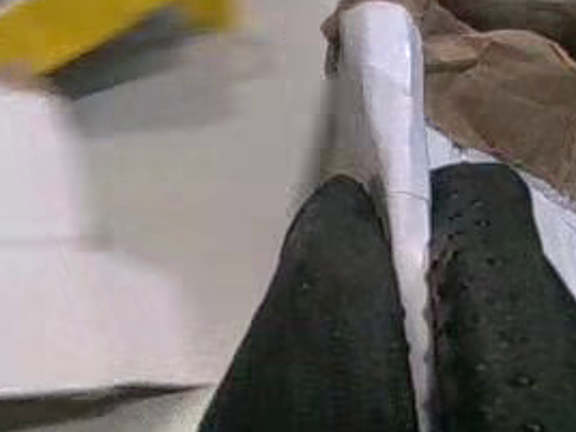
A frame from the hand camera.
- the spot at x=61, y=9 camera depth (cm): 40.9
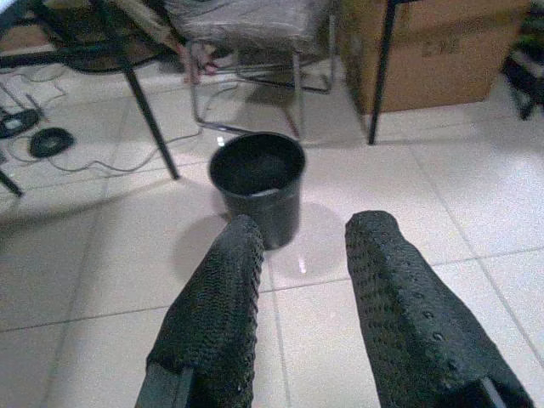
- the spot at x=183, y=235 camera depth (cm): 105.2
